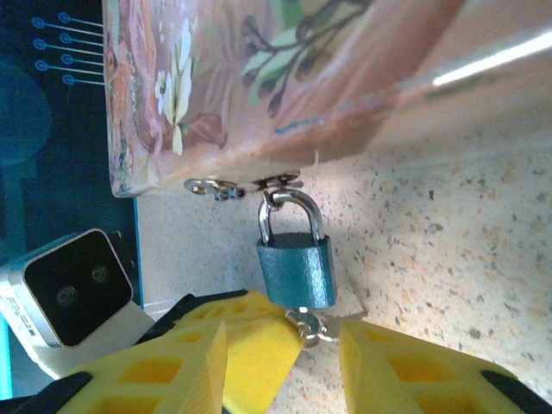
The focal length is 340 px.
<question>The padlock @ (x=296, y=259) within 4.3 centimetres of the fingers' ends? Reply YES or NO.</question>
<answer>YES</answer>
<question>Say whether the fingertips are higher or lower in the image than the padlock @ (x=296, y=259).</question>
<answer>lower</answer>
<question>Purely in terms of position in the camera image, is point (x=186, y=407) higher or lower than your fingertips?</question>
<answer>lower</answer>
